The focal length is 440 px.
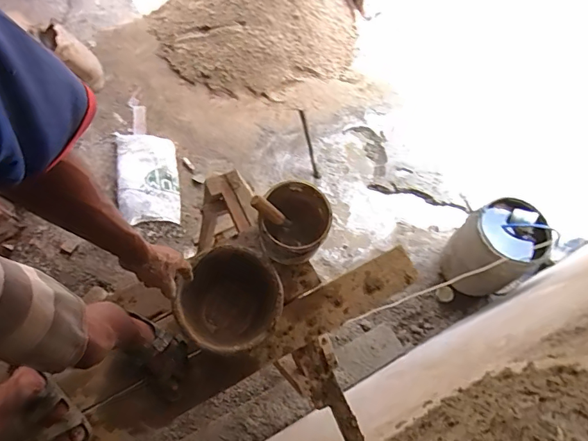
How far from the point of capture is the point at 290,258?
1.154 metres

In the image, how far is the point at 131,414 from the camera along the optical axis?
1.097m

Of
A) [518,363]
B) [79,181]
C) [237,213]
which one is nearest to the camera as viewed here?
[79,181]

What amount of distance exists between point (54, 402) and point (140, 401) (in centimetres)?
19.3

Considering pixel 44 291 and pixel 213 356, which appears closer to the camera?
pixel 44 291

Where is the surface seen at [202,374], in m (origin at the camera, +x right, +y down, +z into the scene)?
(-0.230, 0.390, 1.121)

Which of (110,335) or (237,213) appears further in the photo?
(237,213)

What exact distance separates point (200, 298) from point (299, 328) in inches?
11.07

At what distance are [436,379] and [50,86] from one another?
173.4cm

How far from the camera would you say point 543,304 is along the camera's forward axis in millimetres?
2124

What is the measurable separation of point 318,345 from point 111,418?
556mm

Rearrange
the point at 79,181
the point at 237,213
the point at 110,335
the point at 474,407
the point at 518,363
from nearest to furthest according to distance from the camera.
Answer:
the point at 79,181 < the point at 110,335 < the point at 474,407 < the point at 518,363 < the point at 237,213

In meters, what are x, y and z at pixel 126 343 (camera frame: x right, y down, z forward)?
(-0.421, 0.308, 1.110)

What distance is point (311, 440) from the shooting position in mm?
2645

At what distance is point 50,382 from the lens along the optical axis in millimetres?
1083

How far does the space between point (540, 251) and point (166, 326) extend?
2.279 metres

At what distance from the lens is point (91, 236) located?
588mm

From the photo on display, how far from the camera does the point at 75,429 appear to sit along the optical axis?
1.060 meters

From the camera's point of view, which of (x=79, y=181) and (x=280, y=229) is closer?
(x=79, y=181)

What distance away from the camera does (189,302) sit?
1.193 m

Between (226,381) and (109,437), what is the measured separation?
0.999 feet

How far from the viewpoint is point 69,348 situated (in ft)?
2.157

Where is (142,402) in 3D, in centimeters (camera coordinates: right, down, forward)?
(-37.9, 45.4, 110.4)
